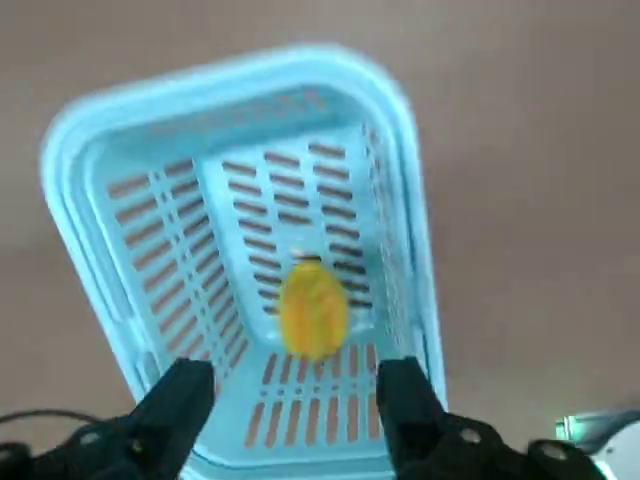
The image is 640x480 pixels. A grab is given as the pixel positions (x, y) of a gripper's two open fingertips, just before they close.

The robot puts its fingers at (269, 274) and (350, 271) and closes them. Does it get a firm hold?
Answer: No

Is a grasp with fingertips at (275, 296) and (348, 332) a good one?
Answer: No

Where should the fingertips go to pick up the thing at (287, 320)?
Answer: [[274, 309], [356, 311]]

